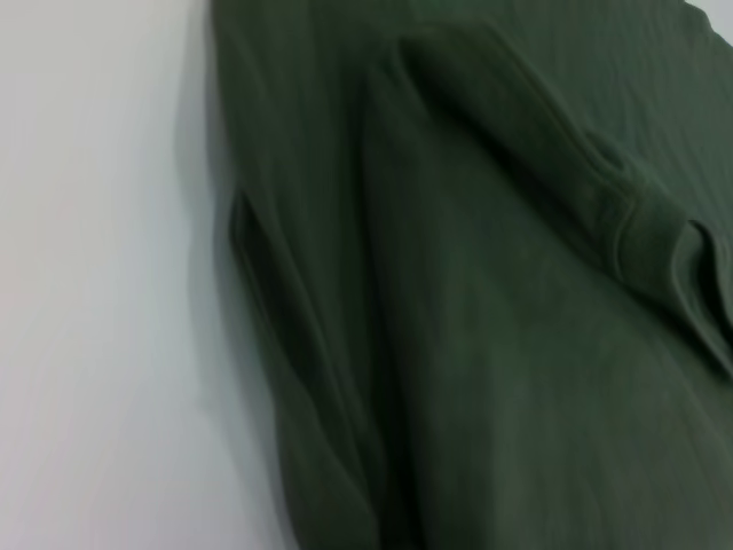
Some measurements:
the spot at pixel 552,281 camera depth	27.9 centimeters
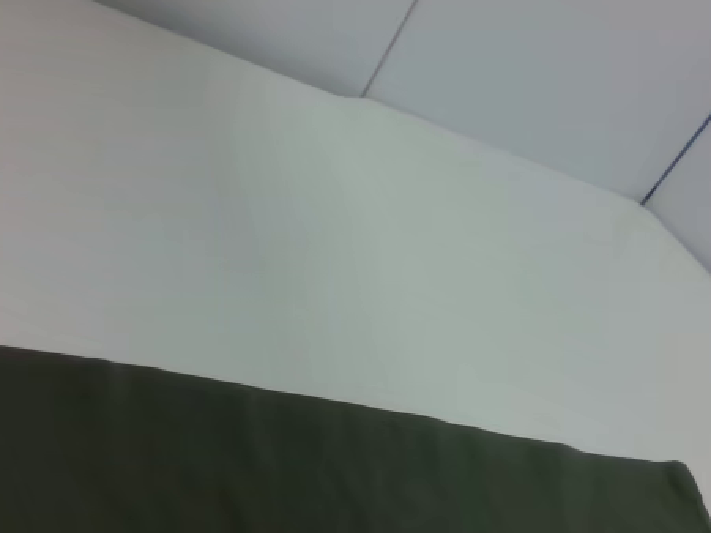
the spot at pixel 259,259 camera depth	54.7 centimeters
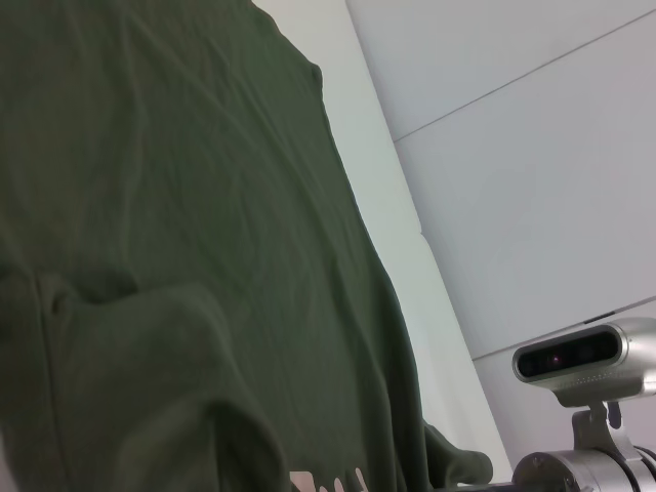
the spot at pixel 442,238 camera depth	97.3 centimeters
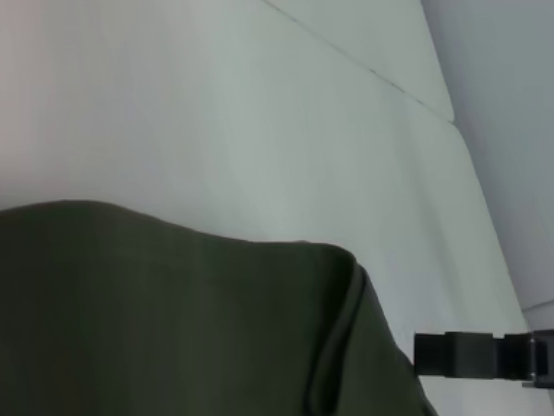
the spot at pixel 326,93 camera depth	59.9 centimeters
